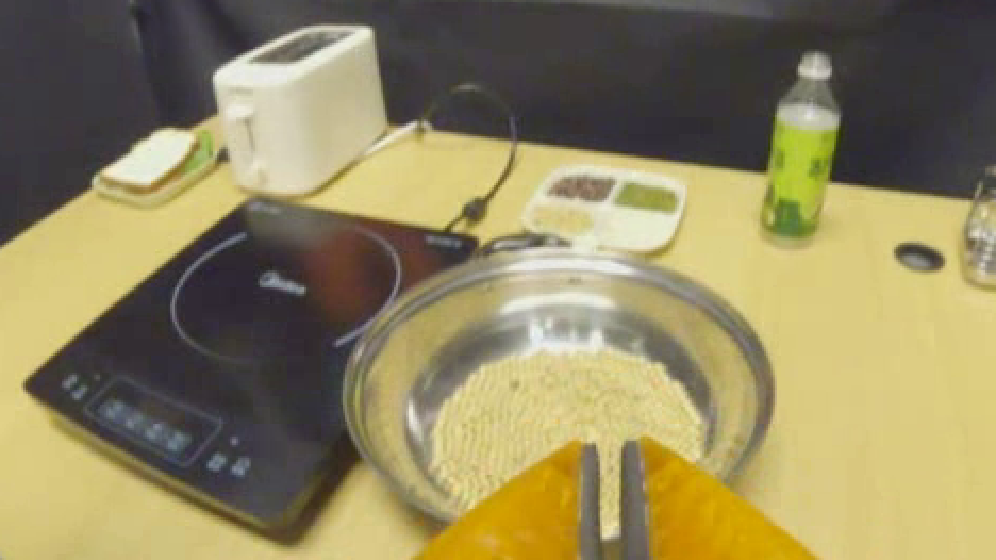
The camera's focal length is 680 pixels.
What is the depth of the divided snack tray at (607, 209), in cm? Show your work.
Actual span ≈ 16.5 cm
Edges: (532, 196), (681, 221)
Span in the image = √((681 - 532)² + (221 - 196)²) = 151 px
Depth = focal length × actual span / span in the image = 680 × 16.5 / 151 = 74.3 cm
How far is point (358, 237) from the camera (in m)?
0.59
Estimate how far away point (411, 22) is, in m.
0.95
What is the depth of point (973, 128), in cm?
83.8
